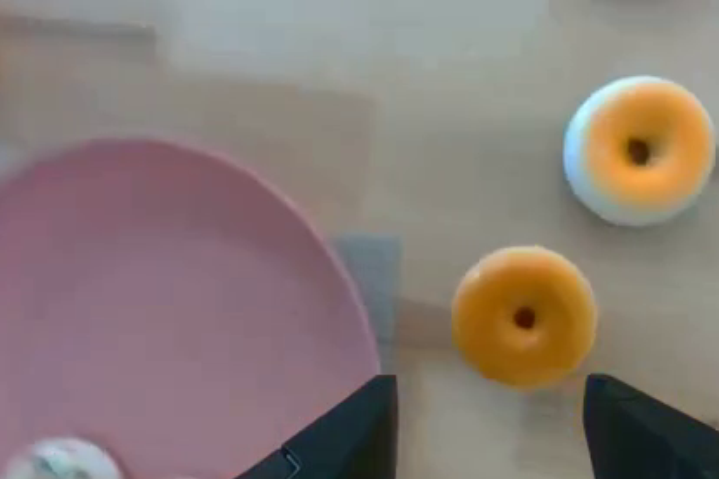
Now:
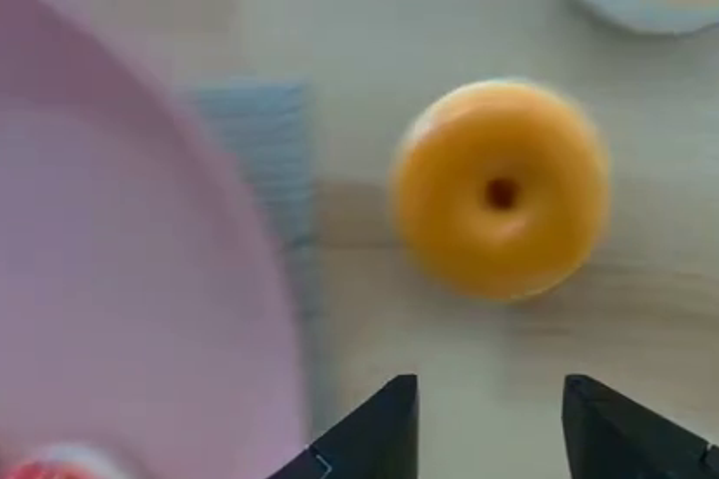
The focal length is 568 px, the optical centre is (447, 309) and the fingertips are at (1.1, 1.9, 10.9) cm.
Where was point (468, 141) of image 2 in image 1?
[503, 281]
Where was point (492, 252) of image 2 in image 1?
[517, 355]
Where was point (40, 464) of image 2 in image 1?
out of view
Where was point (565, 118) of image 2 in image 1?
[568, 271]
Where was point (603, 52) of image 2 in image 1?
[596, 235]
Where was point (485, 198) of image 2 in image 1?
[514, 320]
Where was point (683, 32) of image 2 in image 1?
[648, 223]
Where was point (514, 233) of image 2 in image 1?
[532, 344]
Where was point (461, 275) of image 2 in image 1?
[495, 369]
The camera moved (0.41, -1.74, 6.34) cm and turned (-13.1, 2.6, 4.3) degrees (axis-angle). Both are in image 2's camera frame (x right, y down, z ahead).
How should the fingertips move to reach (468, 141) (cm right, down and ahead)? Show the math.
Same point in image 1: (503, 281)
Lens distortion: small
With the camera's turn undone = (503, 281) rotated by (13.1, -2.6, -4.3) degrees = (471, 144)
Parallax in x = 471 − 468 = 3 px, too small to triangulate
Estimated depth ≈ 12.3 cm
Right of the camera = (x − centre x) × depth / focal length = (468 − 447) × 12.3 / 568 = 0.5 cm
Down from the camera = (y − centre y) × depth / focal length = (141 − 309) × 12.3 / 568 = -3.6 cm
Offset = (right, down, depth) − fingertips = (0.5, -3.6, 12.3) − (1.1, 1.9, 10.9) = (-0.6, -5.5, 1.4) cm
Would closing now pinch that exact spot? no
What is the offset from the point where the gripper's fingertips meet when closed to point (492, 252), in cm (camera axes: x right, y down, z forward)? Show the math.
Same point in image 1: (517, 355)
Lens distortion: small
With the camera's turn undone = (517, 355) rotated by (13.1, -2.6, -4.3) degrees = (490, 220)
Parallax in y = 220 − 252 = -32 px
Pixels from centre = 220 − 309 = -89 px
Depth = (focal length × move down − pixels from centre × move ahead) / parallax = (568 × (-1.74) − (-89) × 6.34) / (-32) = (-988.32 − (-564.26)) / (-32) = -424.06 / (-32) = 13.3 cm
Right of the camera = (x − centre x) × depth / focal length = (492 − 447) × 13.3 / 568 = 1.1 cm
Down from the camera = (y − centre y) × depth / focal length = (252 − 309) × 13.3 / 568 = -1.3 cm
Offset = (right, down, depth) − fingertips = (1.1, -1.3, 13.3) − (1.1, 1.9, 10.9) = (0.0, -3.2, 2.4) cm
Would closing now pinch that exact spot? no
